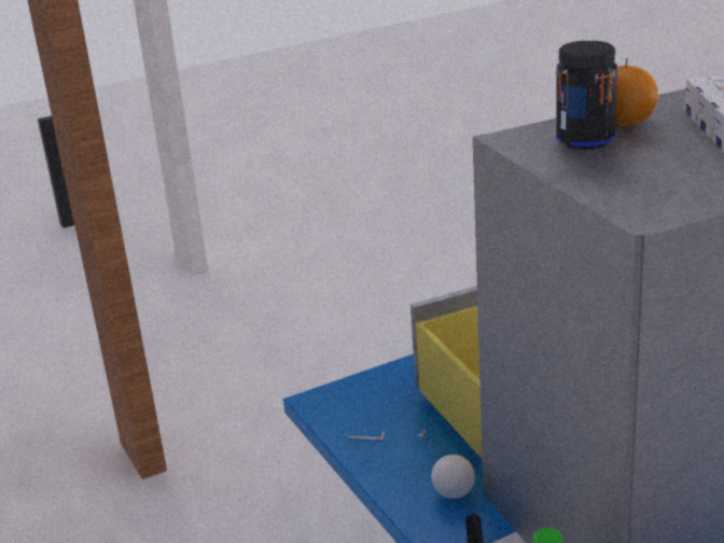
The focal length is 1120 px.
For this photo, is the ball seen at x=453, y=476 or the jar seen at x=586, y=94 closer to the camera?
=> The jar.
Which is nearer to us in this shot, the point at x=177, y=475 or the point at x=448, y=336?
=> The point at x=448, y=336.
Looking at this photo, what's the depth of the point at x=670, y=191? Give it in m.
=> Approx. 1.08m.
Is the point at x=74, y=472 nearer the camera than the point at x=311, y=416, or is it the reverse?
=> The point at x=311, y=416.
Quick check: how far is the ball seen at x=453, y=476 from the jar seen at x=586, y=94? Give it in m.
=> Approx. 0.55m.
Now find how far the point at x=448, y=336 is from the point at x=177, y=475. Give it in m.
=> Approx. 1.17m.
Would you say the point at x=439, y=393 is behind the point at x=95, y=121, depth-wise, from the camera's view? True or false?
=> False.
